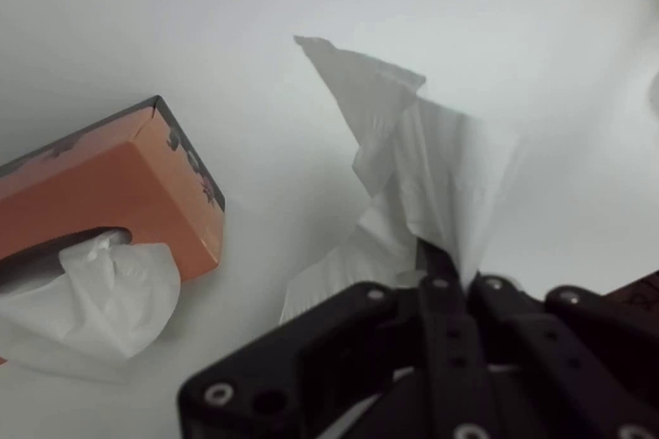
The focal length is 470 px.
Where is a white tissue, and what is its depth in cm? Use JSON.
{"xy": [73, 317], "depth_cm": 31.9}
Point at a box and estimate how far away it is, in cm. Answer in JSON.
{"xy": [121, 176], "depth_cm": 31.7}
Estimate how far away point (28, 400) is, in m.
0.546
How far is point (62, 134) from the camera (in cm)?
41.6
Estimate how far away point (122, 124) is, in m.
0.360
